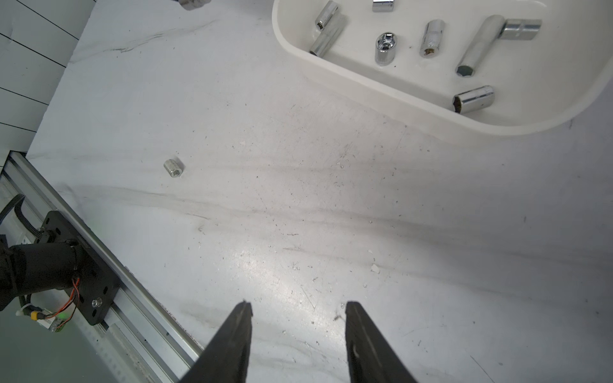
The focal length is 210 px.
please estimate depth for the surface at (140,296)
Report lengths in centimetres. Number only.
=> 29.5
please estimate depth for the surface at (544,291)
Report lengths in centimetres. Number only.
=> 17.2
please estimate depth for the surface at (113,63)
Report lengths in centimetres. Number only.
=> 37.4
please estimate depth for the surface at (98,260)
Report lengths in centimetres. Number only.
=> 31.6
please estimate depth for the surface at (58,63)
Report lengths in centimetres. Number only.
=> 42.6
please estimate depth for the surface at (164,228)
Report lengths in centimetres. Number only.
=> 29.6
